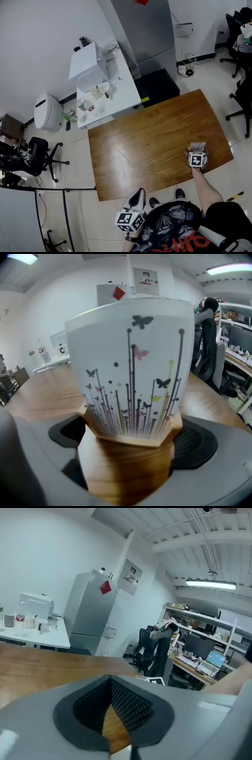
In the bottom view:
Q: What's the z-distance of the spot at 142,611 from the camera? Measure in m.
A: 2.397
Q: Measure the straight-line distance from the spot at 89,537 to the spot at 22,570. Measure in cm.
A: 127.5
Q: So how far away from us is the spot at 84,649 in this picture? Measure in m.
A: 1.357
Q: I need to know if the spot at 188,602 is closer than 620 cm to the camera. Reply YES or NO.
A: YES
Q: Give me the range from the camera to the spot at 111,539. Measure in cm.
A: 146.8
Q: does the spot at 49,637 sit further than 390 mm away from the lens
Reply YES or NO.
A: YES
